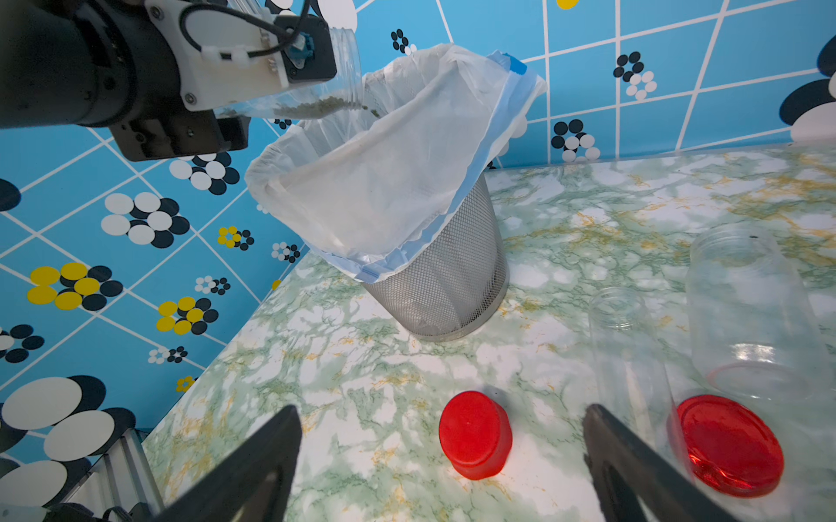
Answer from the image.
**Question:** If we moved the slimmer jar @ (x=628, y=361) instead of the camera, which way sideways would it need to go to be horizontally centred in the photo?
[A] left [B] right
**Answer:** [A]

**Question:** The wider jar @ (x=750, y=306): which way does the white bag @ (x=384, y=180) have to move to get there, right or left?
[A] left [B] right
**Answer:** [B]

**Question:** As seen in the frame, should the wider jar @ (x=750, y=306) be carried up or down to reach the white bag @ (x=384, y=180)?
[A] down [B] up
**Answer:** [B]

